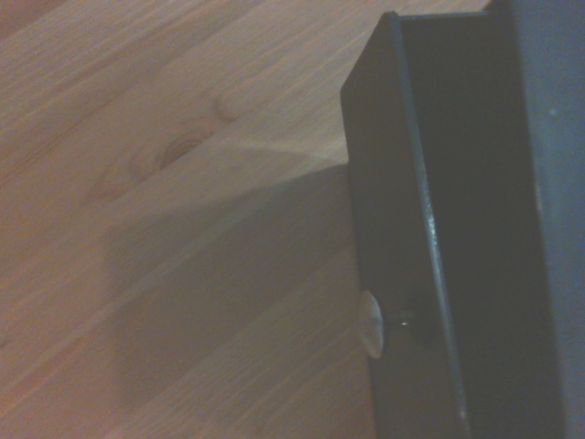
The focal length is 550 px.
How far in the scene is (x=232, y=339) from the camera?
0.929ft

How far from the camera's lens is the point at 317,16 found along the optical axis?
1.052 ft

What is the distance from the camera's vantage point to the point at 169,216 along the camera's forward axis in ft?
0.950

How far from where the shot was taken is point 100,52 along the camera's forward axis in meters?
0.299

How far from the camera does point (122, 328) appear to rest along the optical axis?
27.7 centimetres

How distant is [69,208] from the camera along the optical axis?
283 mm

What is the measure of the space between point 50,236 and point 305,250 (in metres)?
0.130

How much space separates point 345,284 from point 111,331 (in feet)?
0.398

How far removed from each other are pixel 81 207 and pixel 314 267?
4.89 inches

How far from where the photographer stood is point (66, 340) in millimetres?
272

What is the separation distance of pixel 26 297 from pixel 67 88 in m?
0.110

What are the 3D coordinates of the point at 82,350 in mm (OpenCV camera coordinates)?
(-101, 61, 272)

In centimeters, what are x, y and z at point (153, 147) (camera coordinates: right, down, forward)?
(-7.3, -4.2, 29.5)

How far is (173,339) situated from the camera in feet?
0.916
